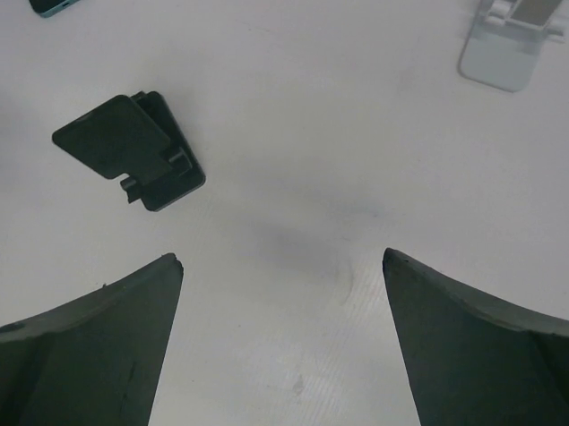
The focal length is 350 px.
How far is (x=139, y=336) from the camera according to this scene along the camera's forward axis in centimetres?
10.6

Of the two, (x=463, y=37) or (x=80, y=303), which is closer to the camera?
(x=80, y=303)

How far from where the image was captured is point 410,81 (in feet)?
1.152

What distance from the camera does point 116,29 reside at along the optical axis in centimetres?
38.5

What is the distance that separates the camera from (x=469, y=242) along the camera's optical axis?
0.335 m

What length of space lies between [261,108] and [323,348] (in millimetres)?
251

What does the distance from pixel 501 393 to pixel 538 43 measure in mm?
390

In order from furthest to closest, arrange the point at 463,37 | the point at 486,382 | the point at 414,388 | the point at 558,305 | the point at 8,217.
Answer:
the point at 8,217 > the point at 463,37 > the point at 558,305 > the point at 414,388 > the point at 486,382

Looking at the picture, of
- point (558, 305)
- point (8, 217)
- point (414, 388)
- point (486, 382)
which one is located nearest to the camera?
point (486, 382)

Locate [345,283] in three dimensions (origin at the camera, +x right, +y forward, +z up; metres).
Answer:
(0.060, 0.344, -0.069)

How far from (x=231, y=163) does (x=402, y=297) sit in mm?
270

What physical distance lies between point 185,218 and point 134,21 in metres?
0.226

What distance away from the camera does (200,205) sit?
36.3 cm

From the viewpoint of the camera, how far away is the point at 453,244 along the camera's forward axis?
0.337 m

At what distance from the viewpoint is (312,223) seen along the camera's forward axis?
13.81 inches

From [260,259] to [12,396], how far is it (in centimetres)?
29.5

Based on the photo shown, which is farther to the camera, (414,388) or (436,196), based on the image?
(436,196)

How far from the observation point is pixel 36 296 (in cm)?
37.3

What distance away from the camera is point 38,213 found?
1.245 feet

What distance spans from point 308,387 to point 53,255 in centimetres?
30.3

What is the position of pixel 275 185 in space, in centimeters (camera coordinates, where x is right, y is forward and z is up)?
(-0.9, 35.7, 2.8)

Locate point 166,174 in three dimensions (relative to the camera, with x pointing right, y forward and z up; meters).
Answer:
(-0.116, 0.341, 0.037)
